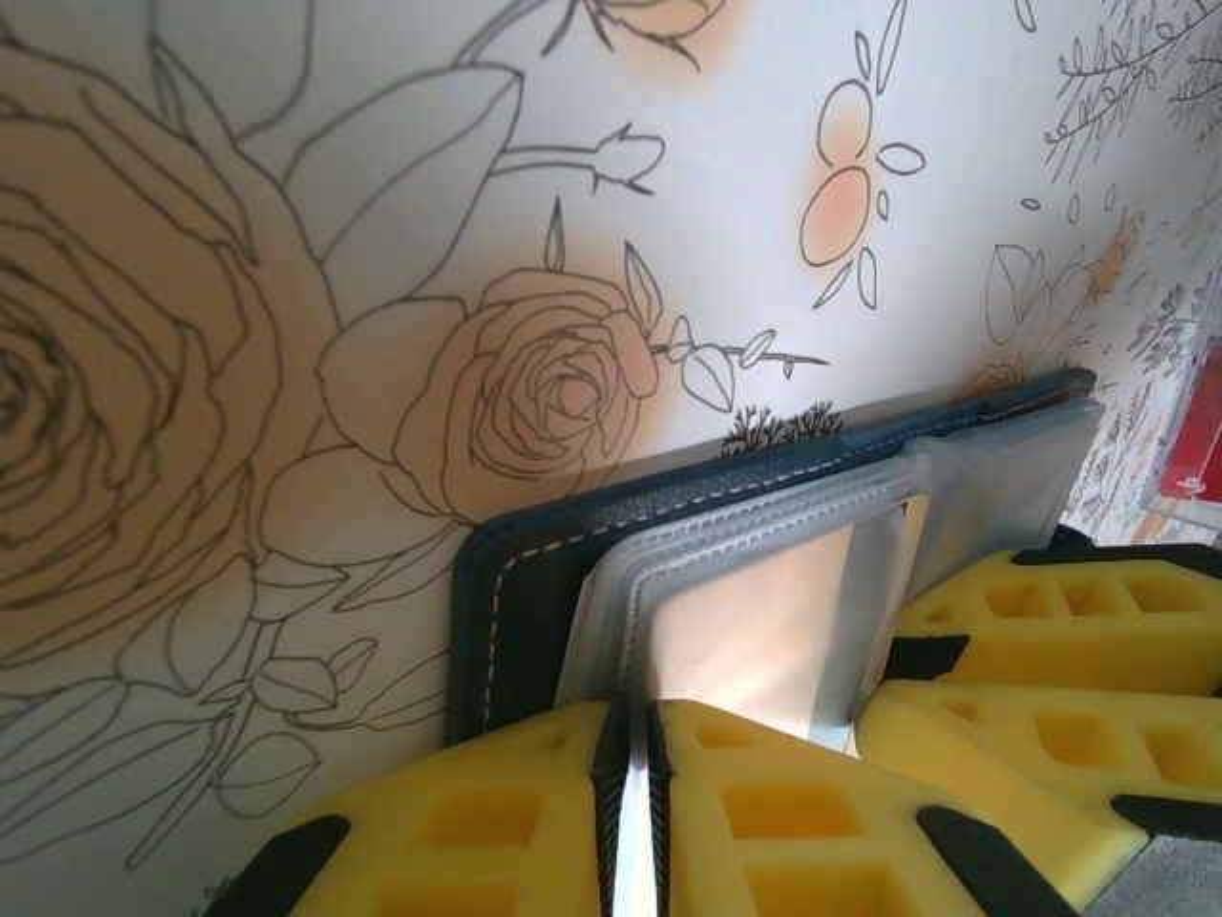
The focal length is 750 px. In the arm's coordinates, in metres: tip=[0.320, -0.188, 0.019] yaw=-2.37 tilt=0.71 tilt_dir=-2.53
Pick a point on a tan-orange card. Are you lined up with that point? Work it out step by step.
Tan-orange card: pixel (774, 619)
Where the gripper would land if it went straight down: (631, 732)
Offset right in the image ~ 0.022 m
Offset up in the image ~ 0.008 m
Image right, in the arm's axes = (cos(yaw), sin(yaw)) = (cos(-2.37), sin(-2.37)) = (-0.717, -0.697)
Image up, in the arm's axes = (-sin(yaw), cos(yaw)) = (0.697, -0.717)
Move = offset right * image right + offset up * image up = 0.022 * (-0.717, -0.697) + 0.008 * (0.697, -0.717) = (-0.010, -0.021) m
New position = tip + move = (0.320, -0.188) + (-0.010, -0.021) = (0.310, -0.209) m
Distance to move = sqrt((-0.010)**2 + (-0.021)**2) = 0.023 m
Lined up (within 0.02 m)? 0.023 >= 0.02, so no
